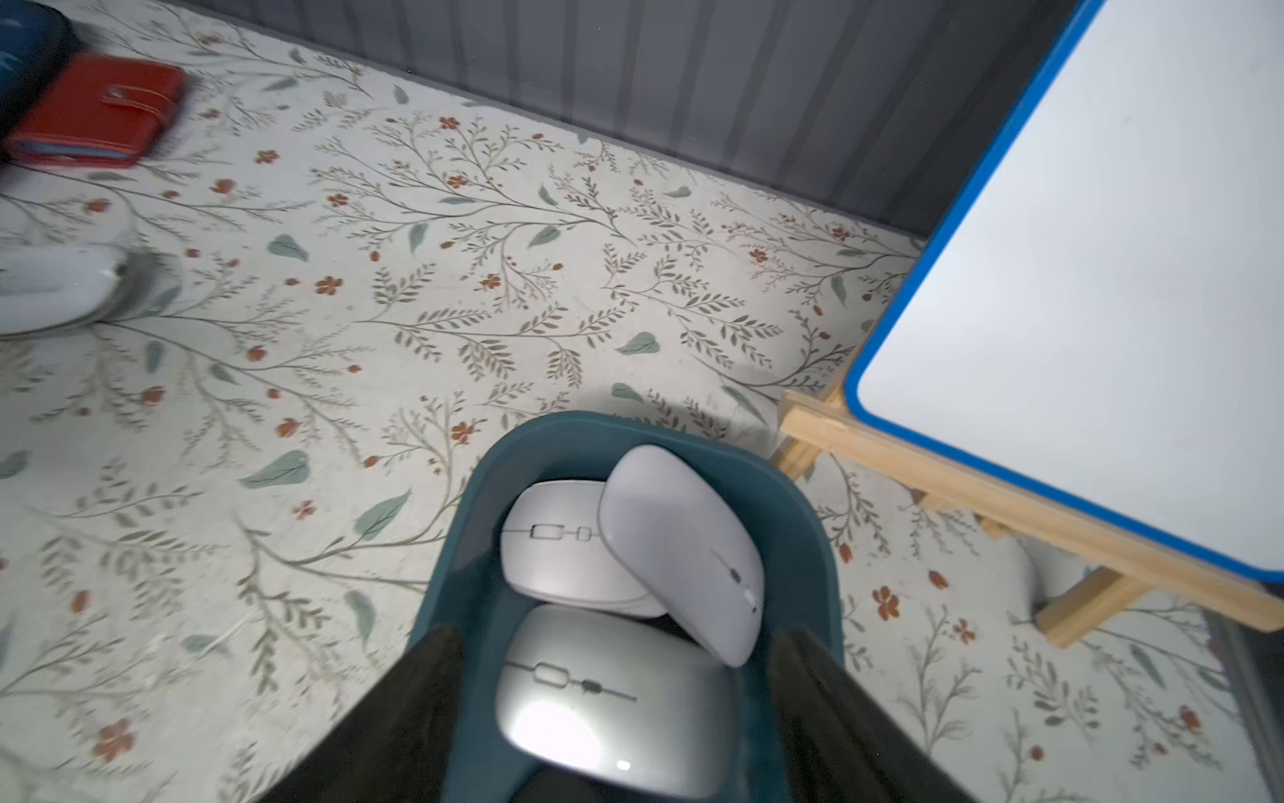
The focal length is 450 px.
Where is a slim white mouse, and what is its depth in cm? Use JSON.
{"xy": [612, 698], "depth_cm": 19.5}
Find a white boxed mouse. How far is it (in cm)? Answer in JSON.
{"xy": [559, 564], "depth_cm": 21.9}
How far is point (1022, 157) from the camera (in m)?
0.144
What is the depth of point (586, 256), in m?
0.359
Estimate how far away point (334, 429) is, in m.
0.264
